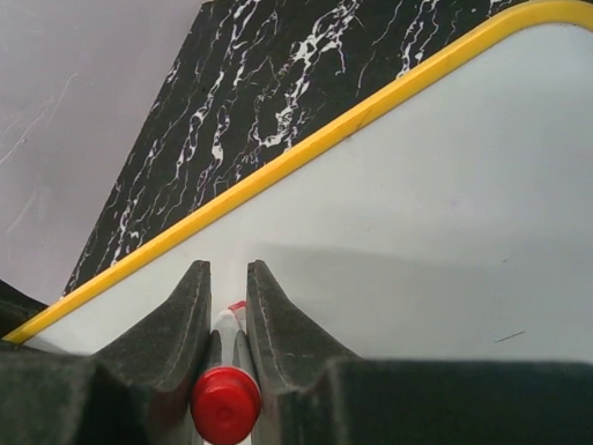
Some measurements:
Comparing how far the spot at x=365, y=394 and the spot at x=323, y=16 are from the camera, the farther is the spot at x=323, y=16.
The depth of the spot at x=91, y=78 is 67cm.
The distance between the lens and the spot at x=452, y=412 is 3cm.
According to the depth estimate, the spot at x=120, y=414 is 4cm from the camera.
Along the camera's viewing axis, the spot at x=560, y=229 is 17cm out.
